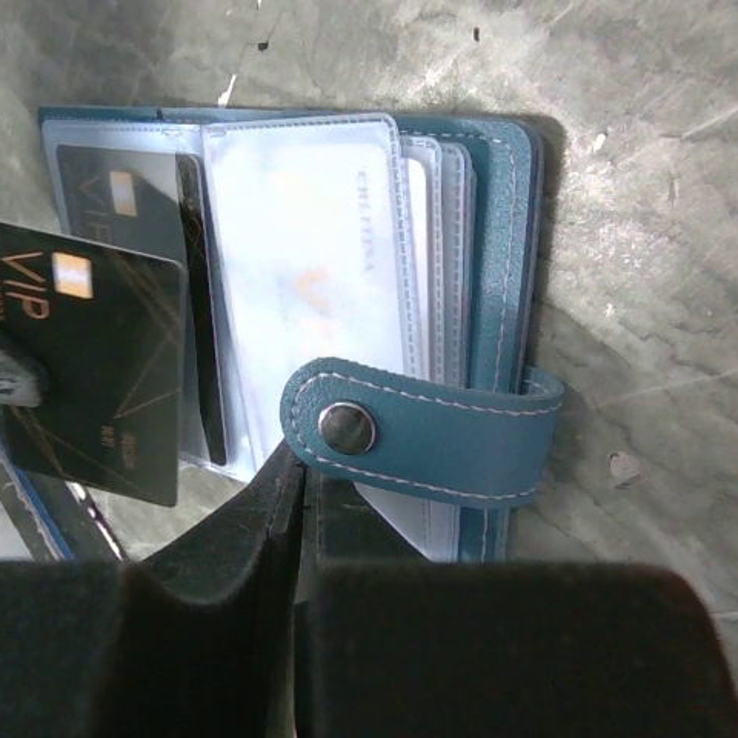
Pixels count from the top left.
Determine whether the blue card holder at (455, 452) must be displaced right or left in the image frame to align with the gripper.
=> left
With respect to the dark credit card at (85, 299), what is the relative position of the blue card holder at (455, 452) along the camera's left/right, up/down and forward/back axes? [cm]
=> right 8.1 cm, then down 3.0 cm, then back 5.9 cm
